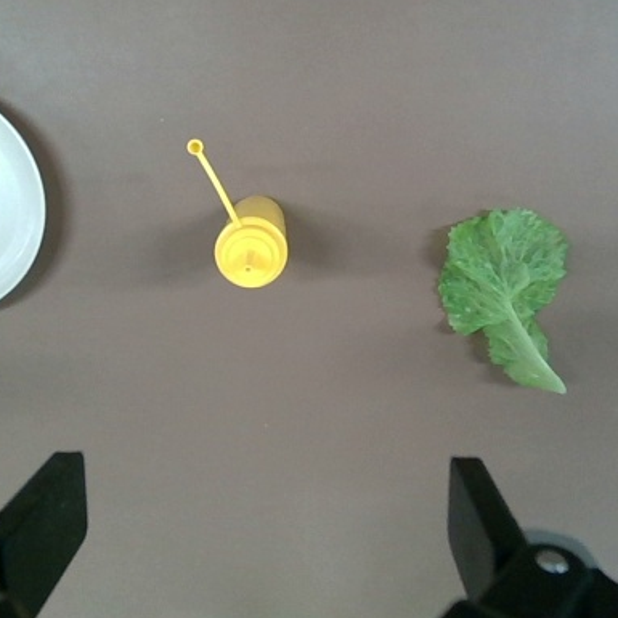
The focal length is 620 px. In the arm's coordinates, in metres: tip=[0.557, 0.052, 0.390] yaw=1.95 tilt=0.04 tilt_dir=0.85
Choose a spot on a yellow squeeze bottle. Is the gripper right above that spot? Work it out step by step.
Yellow squeeze bottle: at (251, 251)
Spot straight below the gripper: (288, 244)
Gap right in the image ≈ -0.021 m
Gap up in the image ≈ 0.019 m
Image right, in the arm's axes = (cos(yaw), sin(yaw)) = (cos(1.95), sin(1.95)) = (-0.370, 0.929)
Image up, in the arm's axes = (-sin(yaw), cos(yaw)) = (-0.929, -0.370)
Move = gap right × image right + gap up × image up = -0.021 × (-0.370, 0.929) + 0.019 × (-0.929, -0.370) = (-0.010, -0.027) m
Goal = tip + move = (0.557, 0.052) + (-0.010, -0.027) = (0.547, 0.025) m
Distance to move = √((-0.010)² + (-0.027)²) = 0.029 m
Lined up (within 0.02 m)? 0.029 ≥ 0.02, so no
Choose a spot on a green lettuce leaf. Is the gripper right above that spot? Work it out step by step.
Green lettuce leaf: at (504, 270)
Spot straight below the gripper: (288, 244)
Gap right in the image ≈ 0.187 m
Gap up in the image ≈ -0.024 m
Image right, in the arm's axes = (cos(yaw), sin(yaw)) = (cos(1.95), sin(1.95)) = (-0.370, 0.929)
Image up, in the arm's axes = (-sin(yaw), cos(yaw)) = (-0.929, -0.370)
Move = gap right × image right + gap up × image up = 0.187 × (-0.370, 0.929) + (-0.024) × (-0.929, -0.370) = (-0.047, 0.183) m
Goal = tip + move = (0.557, 0.052) + (-0.047, 0.183) = (0.510, 0.235) m
Distance to move = √((-0.047)² + 0.183²) = 0.189 m
Lined up (within 0.02 m)? 0.189 ≥ 0.02, so no
